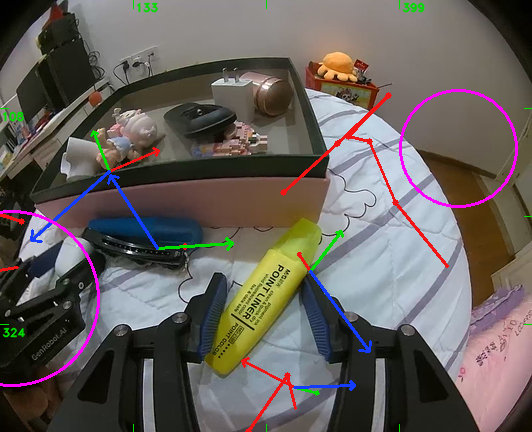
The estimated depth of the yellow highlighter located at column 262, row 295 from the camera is 4.0 inches.
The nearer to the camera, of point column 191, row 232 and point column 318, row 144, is point column 318, row 144.
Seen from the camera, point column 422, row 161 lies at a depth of 6.9 inches.
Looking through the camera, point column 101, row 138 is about 5.0 inches away.
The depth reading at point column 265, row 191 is 4.3 inches.
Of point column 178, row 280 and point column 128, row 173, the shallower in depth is point column 128, row 173.
